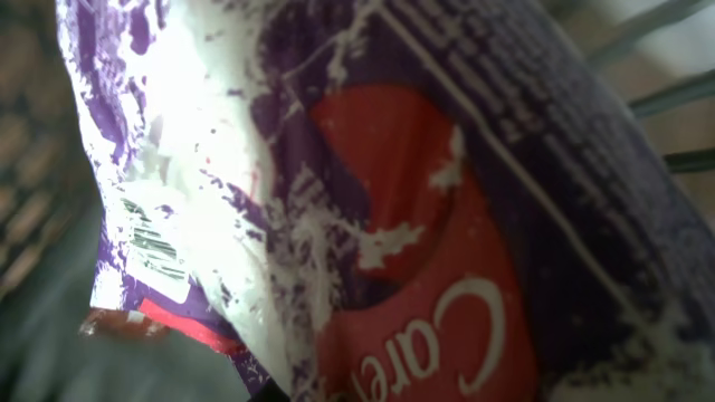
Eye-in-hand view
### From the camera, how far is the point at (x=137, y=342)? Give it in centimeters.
about 24.9 centimetres

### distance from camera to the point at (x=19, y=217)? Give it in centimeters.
about 19.8 centimetres

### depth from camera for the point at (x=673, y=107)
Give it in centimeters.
about 16.0 centimetres

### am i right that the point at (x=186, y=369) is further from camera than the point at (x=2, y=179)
yes

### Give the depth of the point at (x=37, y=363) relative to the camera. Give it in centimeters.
about 24.3 centimetres

